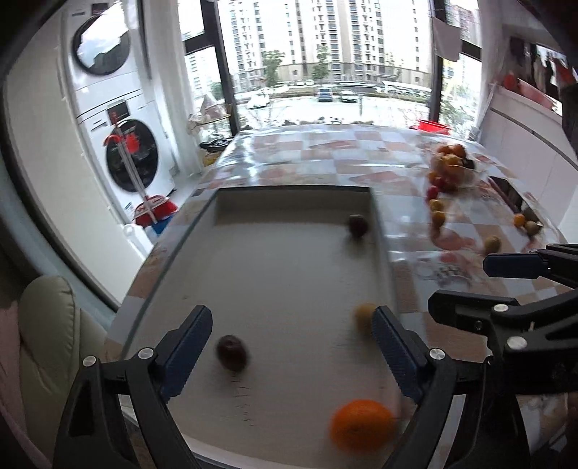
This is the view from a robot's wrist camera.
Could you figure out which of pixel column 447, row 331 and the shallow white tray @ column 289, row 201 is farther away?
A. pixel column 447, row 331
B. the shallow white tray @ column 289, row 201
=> B
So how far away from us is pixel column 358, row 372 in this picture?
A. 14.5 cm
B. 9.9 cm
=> A
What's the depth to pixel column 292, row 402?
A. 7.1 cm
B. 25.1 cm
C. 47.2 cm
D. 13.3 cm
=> D
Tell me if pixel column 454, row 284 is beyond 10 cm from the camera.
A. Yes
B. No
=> A
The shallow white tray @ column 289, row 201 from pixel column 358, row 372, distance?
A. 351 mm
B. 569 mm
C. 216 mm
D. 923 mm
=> C
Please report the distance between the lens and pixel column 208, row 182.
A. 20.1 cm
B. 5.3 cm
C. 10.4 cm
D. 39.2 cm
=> D
